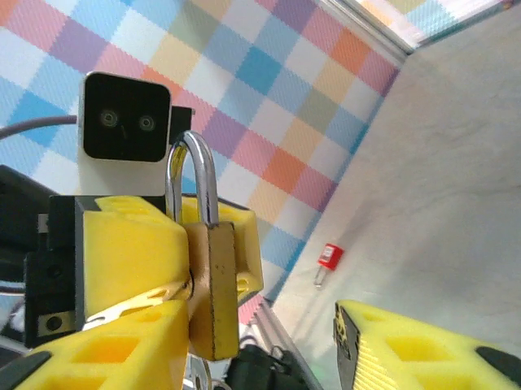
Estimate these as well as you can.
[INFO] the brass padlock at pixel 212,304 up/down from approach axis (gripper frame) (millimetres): up: 7
